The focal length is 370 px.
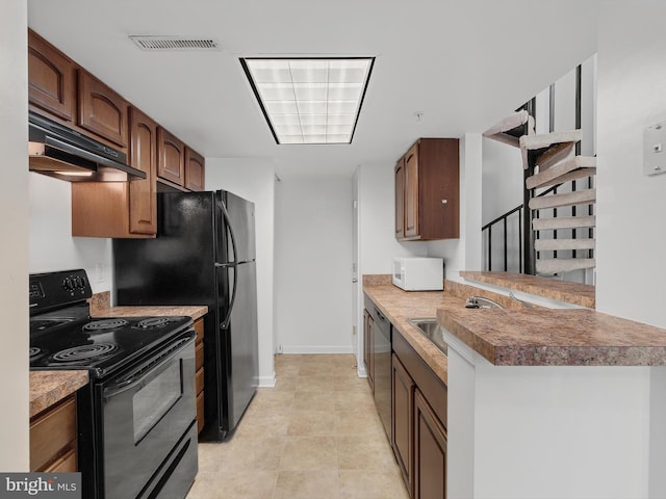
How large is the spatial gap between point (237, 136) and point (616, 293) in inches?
102

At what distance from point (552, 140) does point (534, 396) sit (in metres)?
2.53

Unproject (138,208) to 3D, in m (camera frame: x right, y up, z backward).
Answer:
(-1.21, 0.26, -2.30)

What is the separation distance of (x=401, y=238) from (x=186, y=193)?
6.53ft

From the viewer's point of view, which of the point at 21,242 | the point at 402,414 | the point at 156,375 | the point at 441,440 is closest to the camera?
the point at 21,242

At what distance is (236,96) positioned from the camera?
2.10 meters

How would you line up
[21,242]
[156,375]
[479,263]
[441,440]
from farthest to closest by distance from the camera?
[479,263] > [156,375] > [441,440] > [21,242]

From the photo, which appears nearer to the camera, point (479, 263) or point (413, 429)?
point (413, 429)

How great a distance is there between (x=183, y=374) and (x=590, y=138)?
3999 mm

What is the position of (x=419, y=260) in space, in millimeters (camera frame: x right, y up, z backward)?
(782, -98, -3318)

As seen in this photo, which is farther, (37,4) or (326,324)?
(326,324)

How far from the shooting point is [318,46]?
5.24ft

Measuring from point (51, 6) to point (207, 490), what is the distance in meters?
2.37

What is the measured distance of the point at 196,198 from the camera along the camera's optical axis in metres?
2.57

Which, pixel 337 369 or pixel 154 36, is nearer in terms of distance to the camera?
pixel 154 36

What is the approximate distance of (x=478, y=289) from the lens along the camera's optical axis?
8.70 ft

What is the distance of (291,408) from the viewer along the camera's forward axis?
310 cm

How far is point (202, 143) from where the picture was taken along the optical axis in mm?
3062

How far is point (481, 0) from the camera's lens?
4.24 ft

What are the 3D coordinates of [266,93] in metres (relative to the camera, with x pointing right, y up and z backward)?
(-0.38, 0.91, -2.13)

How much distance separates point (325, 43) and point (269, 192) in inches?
82.3

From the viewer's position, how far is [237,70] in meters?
1.79

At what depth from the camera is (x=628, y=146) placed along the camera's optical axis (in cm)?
96
